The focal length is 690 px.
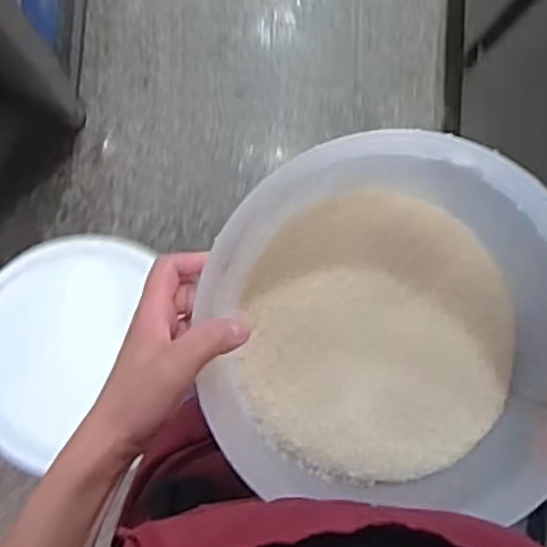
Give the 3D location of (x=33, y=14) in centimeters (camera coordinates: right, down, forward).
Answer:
(-34.9, -37.8, 100.7)

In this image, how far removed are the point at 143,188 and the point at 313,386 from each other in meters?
0.985

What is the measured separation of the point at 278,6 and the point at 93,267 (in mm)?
759

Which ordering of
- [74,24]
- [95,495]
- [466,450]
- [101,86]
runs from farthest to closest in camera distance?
[101,86], [74,24], [466,450], [95,495]

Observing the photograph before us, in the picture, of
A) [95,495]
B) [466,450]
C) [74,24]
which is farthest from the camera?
[74,24]

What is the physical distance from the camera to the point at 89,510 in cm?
41.9

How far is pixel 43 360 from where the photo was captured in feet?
3.481

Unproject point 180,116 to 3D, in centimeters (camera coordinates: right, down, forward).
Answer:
(-19.8, -33.4, 145.9)

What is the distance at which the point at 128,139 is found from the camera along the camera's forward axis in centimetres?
145.0

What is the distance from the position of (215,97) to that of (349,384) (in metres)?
1.042

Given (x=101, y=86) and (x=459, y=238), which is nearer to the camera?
(x=459, y=238)

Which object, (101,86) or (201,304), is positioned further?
(101,86)

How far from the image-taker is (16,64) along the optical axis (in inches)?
42.91

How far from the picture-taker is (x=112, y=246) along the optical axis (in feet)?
3.617

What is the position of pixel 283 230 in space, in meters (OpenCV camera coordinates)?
(0.009, -0.036, 0.571)

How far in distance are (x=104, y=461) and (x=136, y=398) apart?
0.152ft

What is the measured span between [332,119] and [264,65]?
185mm

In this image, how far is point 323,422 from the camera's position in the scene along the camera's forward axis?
544mm

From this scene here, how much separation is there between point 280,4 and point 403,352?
45.28 inches

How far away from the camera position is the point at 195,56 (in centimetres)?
147.2

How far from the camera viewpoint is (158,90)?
4.769 feet

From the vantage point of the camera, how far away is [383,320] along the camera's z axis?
54.9 centimetres

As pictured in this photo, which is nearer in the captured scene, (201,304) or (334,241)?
(201,304)
